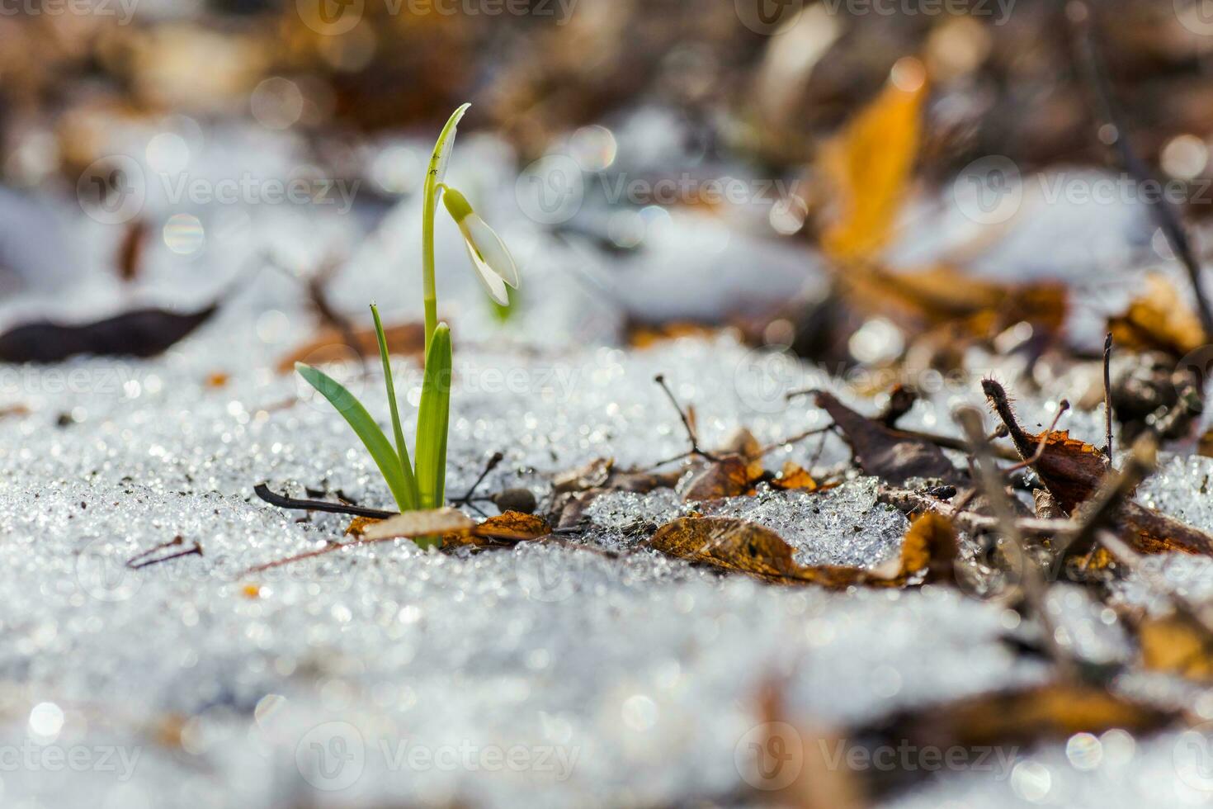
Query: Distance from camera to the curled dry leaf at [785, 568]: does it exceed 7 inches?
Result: Yes.
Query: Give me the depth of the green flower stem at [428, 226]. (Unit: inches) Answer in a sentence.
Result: The distance between the lens and the green flower stem at [428, 226] is 14 inches.
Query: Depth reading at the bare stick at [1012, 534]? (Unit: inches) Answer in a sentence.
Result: In camera coordinates, the bare stick at [1012, 534] has a depth of 12 inches.
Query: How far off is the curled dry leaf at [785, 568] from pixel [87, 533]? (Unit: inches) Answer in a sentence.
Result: The distance of pixel [87, 533] from the curled dry leaf at [785, 568] is about 7 inches.
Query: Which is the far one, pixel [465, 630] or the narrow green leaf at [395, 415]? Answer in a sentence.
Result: Of the two, pixel [465, 630] and the narrow green leaf at [395, 415], the farther is the narrow green leaf at [395, 415].
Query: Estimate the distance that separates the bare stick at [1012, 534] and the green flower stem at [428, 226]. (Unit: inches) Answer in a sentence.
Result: Taking depth into account, the bare stick at [1012, 534] and the green flower stem at [428, 226] are 6 inches apart.
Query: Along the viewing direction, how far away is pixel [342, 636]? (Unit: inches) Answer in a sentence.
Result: The z-distance from the camera to pixel [342, 636] is 12 inches.
